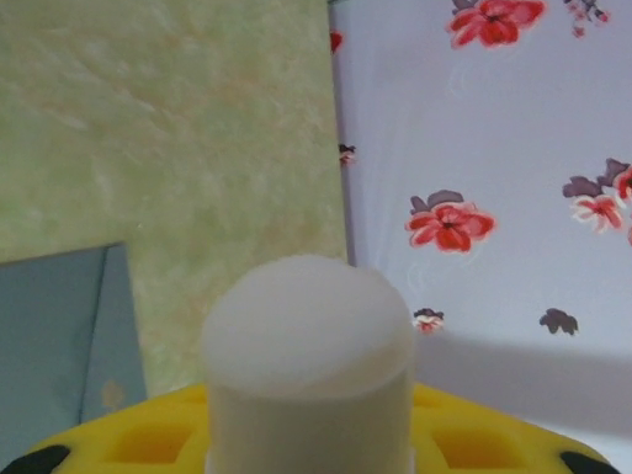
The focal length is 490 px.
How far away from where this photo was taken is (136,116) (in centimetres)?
37.0

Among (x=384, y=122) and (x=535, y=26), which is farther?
(x=384, y=122)

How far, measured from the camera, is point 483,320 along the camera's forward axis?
0.661m

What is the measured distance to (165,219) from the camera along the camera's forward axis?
392 mm

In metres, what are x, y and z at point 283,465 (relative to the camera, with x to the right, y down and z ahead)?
(-0.003, 0.023, 0.050)

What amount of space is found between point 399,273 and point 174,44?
1.458 feet

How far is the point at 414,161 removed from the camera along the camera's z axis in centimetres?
68.8

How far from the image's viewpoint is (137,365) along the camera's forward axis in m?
0.359

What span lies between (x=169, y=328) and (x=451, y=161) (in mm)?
446

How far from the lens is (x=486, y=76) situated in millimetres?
634

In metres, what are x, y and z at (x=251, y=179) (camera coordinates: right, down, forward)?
(-0.067, -0.060, 0.500)

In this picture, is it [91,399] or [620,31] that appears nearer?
[91,399]

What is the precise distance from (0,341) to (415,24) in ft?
2.048

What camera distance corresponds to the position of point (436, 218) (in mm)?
679

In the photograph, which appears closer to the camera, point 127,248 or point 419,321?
point 127,248

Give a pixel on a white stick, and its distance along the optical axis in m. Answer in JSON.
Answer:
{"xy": [308, 367], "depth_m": 0.050}

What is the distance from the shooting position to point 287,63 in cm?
57.7

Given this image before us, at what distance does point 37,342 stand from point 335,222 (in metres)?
0.432
